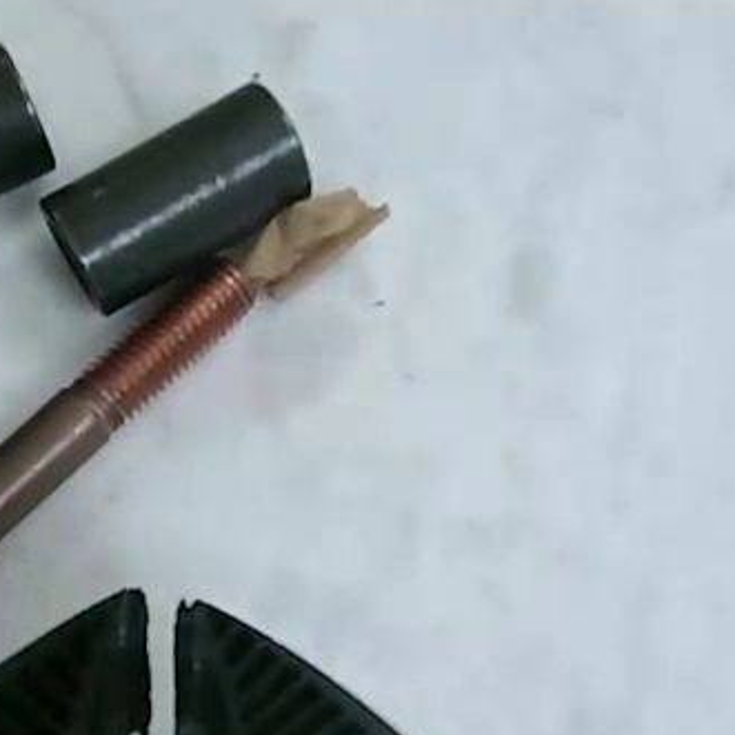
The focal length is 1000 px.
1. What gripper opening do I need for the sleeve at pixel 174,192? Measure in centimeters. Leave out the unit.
1.8
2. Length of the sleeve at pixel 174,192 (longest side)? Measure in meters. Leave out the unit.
0.036
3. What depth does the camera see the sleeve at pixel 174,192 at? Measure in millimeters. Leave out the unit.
136
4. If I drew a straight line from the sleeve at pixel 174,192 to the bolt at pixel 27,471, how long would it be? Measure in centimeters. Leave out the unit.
4.3
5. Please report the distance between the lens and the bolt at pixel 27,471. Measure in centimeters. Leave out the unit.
13.7
